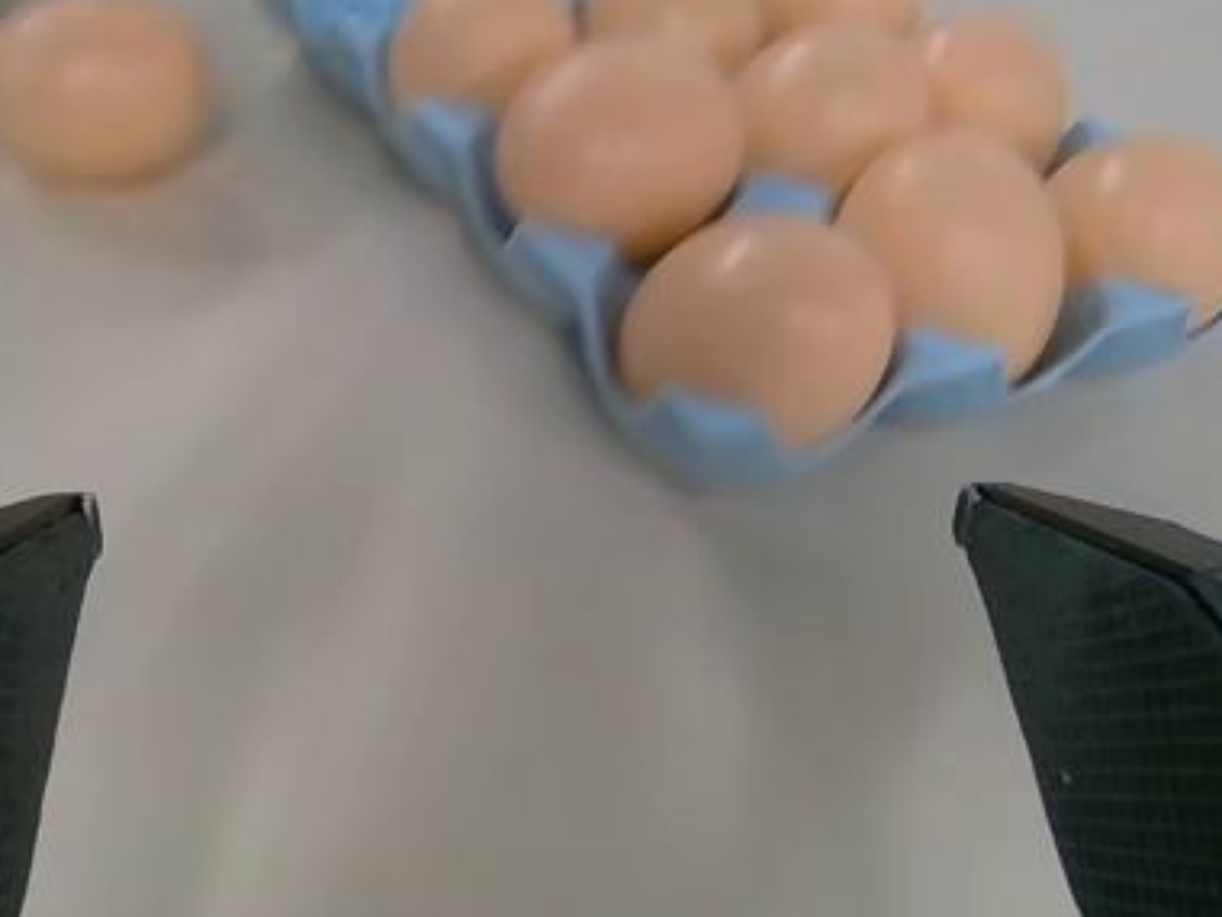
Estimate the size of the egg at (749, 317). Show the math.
Real size ≈ 4.0 cm
Edge pixels: (642, 285), (888, 359)
Size in the image = √((888 − 642)² + (359 − 285)²) = 257 px
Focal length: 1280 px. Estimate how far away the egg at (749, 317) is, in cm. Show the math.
Depth = focal length × real size ÷ size in the image = 1280 × 4.0 ÷ 257 = 19.9 cm
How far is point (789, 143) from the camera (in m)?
0.239
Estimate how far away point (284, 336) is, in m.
0.244
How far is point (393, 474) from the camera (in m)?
0.216
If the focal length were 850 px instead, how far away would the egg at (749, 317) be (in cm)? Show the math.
Depth = focal length × real size ÷ size in the image = 850 × 4.0 ÷ 257 = 13.2 cm
